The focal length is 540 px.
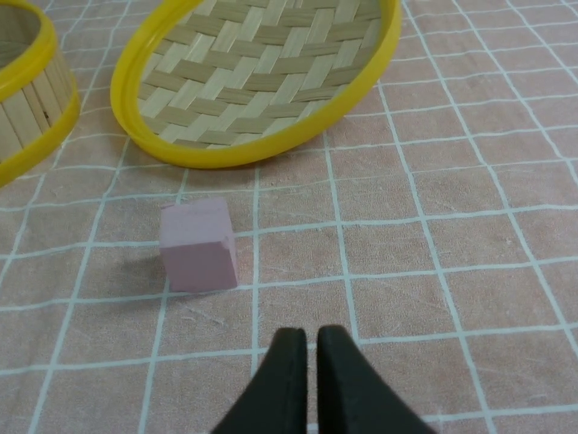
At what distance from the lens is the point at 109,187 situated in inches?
14.14

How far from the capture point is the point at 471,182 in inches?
13.02

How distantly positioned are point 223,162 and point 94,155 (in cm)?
10.4

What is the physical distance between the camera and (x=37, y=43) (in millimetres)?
385

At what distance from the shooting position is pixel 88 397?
0.24 meters

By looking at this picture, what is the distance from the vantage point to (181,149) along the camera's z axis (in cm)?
36.2

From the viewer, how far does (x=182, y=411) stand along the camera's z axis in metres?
0.23

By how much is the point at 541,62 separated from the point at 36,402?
0.42m

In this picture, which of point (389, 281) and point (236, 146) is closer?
point (389, 281)

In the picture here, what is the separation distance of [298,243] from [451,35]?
0.28m

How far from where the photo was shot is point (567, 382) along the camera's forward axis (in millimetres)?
228

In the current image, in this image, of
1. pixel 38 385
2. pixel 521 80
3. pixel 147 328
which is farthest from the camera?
pixel 521 80

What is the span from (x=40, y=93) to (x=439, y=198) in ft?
0.92

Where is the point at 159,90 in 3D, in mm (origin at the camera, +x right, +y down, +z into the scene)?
(-102, -100, 435)

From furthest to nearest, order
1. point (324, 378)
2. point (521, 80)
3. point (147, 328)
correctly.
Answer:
point (521, 80)
point (147, 328)
point (324, 378)

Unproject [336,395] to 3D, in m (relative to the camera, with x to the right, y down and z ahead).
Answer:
(0.007, 0.028, 0.086)

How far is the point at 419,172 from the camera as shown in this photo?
34.1 centimetres

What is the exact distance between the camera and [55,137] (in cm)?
40.0

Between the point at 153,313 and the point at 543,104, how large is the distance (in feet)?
0.99

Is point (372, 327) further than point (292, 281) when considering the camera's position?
No

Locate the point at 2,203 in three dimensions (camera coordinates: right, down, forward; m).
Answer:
(-0.184, -0.009, 0.353)

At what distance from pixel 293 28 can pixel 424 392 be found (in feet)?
0.99

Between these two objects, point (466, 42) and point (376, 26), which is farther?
point (466, 42)
